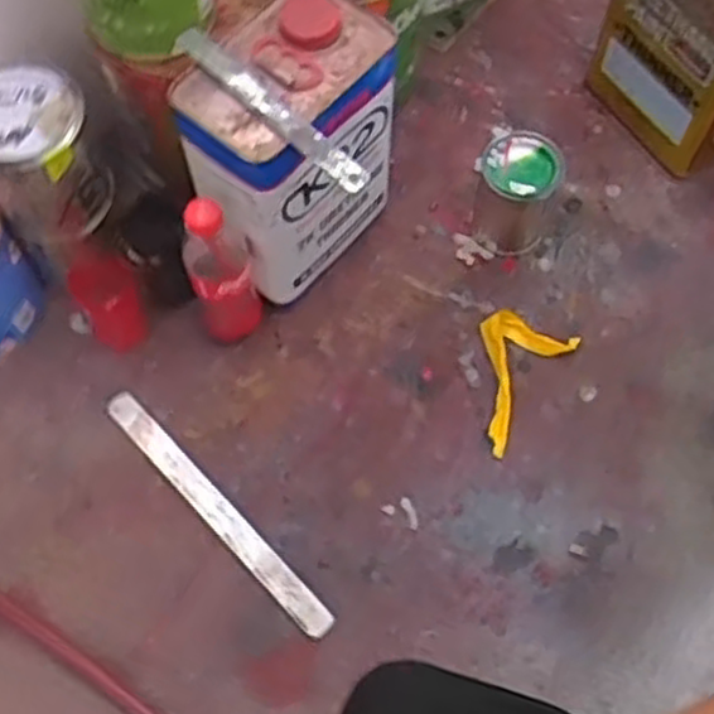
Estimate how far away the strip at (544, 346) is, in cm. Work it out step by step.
Endpoints: (579, 336), (496, 459)
Real size ~ 14.0 cm
Size in the image = sqrt((579 - 496)**2 + (459 - 336)**2) = 148 px
Focal length ~ 940 px
Distance from the camera = focal length * real size / size in the image = 940 * 14.0 / 148 = 88.9 cm
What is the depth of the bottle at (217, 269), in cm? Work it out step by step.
Endpoints: (195, 198), (242, 339)
Real size ~ 13.0 cm
Size in the image = sqrt((242 - 195)**2 + (339 - 198)**2) = 149 px
Distance from the camera = focal length * real size / size in the image = 940 * 13.0 / 149 = 82.0 cm
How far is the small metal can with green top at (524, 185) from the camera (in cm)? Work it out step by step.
Endpoints: (517, 130), (517, 255)
Real size ~ 12.2 cm
Size in the image = 255 - 130 = 125 px
Distance from the camera = focal length * real size / size in the image = 940 * 12.2 / 125 = 91.7 cm
